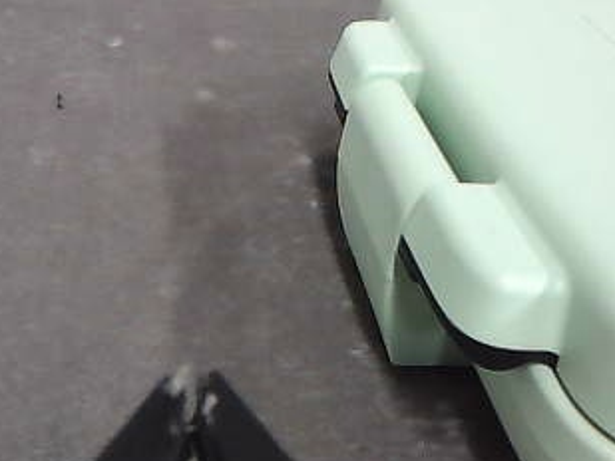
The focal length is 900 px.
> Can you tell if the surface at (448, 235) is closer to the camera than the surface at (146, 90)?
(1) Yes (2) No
1
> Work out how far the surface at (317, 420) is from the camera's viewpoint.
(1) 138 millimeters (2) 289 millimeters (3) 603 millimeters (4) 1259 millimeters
2
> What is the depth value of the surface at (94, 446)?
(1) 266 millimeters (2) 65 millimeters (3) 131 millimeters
1
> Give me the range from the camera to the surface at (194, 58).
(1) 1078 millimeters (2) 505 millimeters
2
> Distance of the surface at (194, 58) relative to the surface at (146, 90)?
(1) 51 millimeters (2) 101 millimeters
1
